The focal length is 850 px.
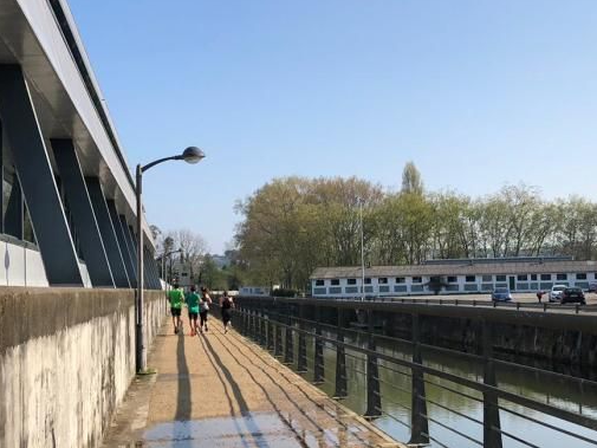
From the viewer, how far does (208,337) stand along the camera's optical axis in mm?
28923

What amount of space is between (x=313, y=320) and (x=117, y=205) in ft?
53.5

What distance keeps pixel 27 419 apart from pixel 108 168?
17.5 meters

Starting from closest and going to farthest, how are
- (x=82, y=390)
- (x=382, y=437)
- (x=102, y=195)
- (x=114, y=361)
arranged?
(x=82, y=390) → (x=382, y=437) → (x=114, y=361) → (x=102, y=195)

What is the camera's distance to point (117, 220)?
31234 mm

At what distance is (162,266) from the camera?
70278 mm

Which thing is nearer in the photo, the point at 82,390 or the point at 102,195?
the point at 82,390

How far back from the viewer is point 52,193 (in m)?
11.6

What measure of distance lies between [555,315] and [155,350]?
18.8 meters

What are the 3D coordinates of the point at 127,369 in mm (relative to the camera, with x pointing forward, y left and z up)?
(14287, 2867, -2438)

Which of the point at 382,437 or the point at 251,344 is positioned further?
the point at 251,344

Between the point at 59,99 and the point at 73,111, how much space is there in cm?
89

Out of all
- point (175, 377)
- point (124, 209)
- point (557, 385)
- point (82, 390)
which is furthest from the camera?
point (124, 209)

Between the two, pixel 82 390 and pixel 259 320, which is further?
pixel 259 320

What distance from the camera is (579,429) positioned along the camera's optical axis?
15049mm

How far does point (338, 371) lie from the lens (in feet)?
40.1

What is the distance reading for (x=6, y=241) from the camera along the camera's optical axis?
572 inches

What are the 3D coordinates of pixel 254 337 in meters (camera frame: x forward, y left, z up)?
(27.90, 1.43, -3.73)

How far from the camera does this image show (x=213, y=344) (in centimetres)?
2495

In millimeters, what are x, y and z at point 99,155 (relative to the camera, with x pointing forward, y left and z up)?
(19207, 4415, 1514)

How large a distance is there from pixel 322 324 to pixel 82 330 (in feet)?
23.8

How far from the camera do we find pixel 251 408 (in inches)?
443

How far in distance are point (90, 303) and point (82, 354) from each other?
1.05 metres
